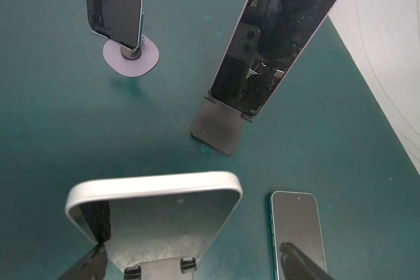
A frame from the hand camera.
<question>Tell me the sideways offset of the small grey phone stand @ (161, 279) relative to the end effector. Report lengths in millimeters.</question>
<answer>left 34 millimeters</answer>
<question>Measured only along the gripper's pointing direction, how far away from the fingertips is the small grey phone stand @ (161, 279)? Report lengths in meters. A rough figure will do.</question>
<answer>0.06 meters</answer>
